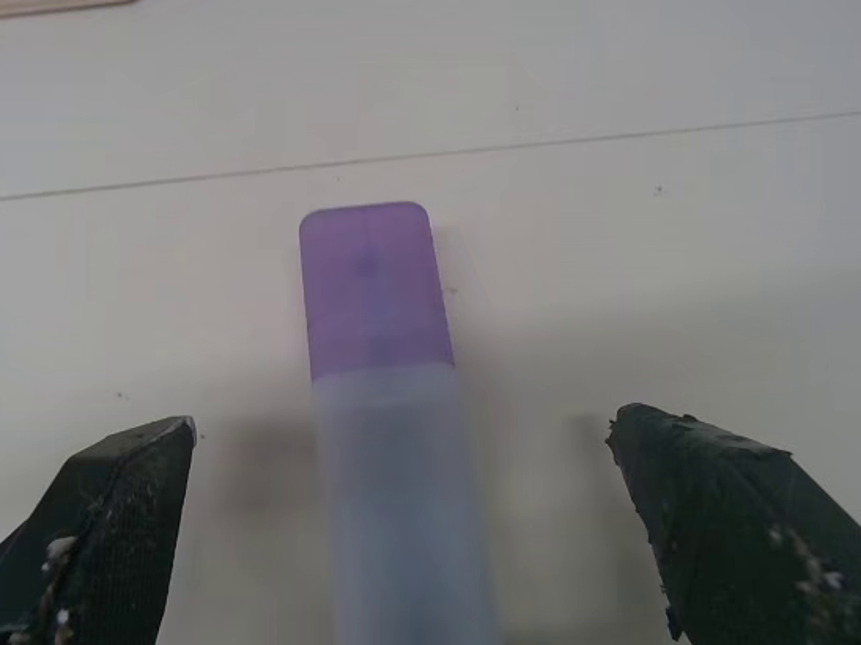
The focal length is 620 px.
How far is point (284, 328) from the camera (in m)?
0.139
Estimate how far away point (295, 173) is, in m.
0.162
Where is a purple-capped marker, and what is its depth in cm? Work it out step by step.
Location: (395, 474)
Endpoints: (324, 490), (474, 476)
Apparent size = sqrt((474 - 324)^2 + (490 - 476)^2) = 151 px
Actual size: about 2.7 cm
Depth = focal length * actual size / apparent size = 620 * 2.7 / 151 = 11.1 cm
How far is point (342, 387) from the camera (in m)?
0.115
